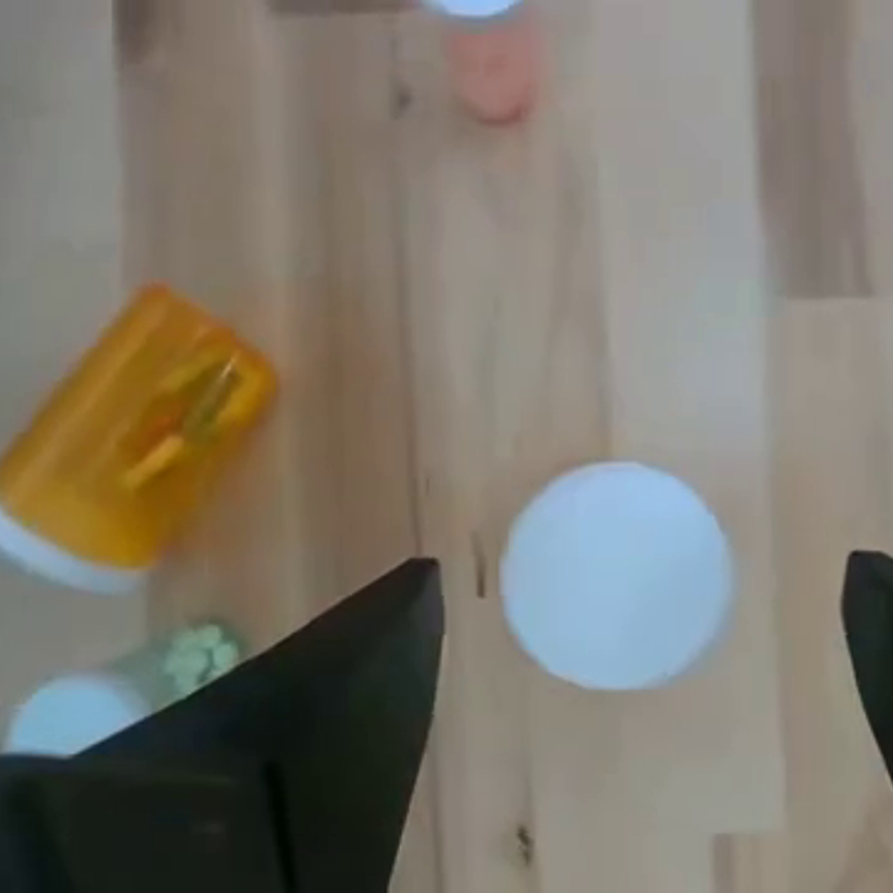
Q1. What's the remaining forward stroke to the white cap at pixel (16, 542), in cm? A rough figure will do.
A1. 6 centimeters.

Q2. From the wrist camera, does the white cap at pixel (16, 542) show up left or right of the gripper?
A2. Left.

